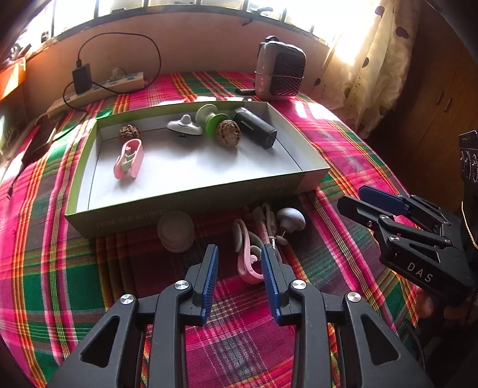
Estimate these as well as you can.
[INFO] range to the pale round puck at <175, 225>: 4.9 in
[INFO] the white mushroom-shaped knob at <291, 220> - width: 0.8 in
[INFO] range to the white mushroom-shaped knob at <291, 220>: 5.6 in
